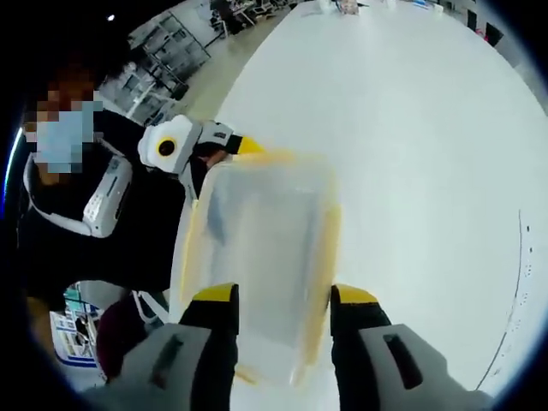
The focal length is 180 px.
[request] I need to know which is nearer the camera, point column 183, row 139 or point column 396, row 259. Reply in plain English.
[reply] Comparing point column 183, row 139 and point column 396, row 259, the smaller distance from the camera belongs to point column 396, row 259.
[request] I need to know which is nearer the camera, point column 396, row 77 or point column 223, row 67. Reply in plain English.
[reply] Comparing point column 396, row 77 and point column 223, row 67, the smaller distance from the camera belongs to point column 396, row 77.
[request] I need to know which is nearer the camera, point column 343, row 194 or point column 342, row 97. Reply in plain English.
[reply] Comparing point column 343, row 194 and point column 342, row 97, the smaller distance from the camera belongs to point column 343, row 194.
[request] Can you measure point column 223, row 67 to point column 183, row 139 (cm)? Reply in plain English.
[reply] The Euclidean distance from point column 223, row 67 to point column 183, row 139 measures 339.9 centimeters.
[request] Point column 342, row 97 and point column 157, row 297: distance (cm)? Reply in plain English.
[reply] distance from point column 342, row 97 to point column 157, row 297 is roughly 69.5 centimeters
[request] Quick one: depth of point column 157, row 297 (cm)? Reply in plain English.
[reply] From where the picture was taken, point column 157, row 297 is about 41.0 centimeters away.
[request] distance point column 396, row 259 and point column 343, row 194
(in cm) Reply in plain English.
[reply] Going straight from point column 396, row 259 to point column 343, row 194 covers 9.6 centimeters.
